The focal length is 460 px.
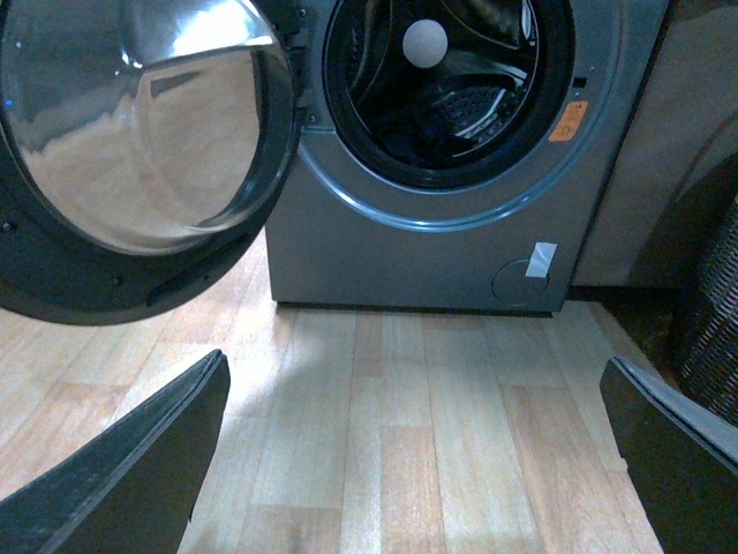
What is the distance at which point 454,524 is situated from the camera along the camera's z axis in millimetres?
640

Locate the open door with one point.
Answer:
[128, 151]

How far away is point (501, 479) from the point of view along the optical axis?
0.702 meters

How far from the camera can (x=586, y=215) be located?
34.20 inches

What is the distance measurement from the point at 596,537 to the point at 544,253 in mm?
506

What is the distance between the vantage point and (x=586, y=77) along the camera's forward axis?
709mm

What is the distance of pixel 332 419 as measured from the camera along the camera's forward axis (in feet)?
2.546

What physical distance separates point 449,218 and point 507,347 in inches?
11.61

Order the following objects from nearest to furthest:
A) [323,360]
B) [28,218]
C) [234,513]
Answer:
[28,218], [234,513], [323,360]

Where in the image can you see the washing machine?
(392, 247)

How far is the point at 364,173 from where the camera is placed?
83.0cm

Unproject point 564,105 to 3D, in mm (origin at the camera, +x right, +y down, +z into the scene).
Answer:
(319, -289, 744)

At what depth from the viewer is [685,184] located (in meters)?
0.881

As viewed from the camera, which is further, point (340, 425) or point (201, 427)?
point (340, 425)

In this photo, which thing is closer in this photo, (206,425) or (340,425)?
(206,425)

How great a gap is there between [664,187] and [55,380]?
119.1cm

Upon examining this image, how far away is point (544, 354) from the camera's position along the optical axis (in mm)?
933

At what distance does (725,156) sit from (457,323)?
1.940ft

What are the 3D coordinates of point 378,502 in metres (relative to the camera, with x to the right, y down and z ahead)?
(0.015, 0.317, 0.663)
